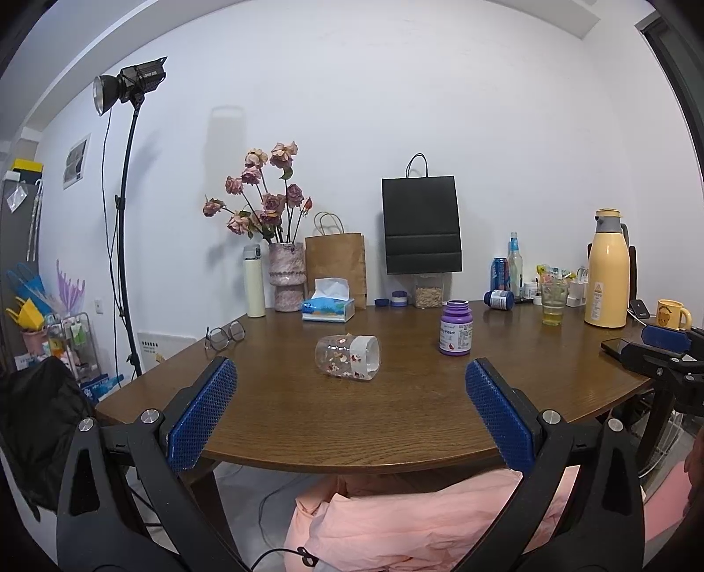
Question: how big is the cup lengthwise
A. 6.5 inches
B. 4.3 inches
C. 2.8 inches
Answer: B. 4.3 inches

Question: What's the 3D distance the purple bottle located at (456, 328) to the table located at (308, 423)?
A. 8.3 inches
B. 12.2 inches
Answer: B. 12.2 inches

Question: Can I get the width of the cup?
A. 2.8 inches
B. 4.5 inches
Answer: A. 2.8 inches

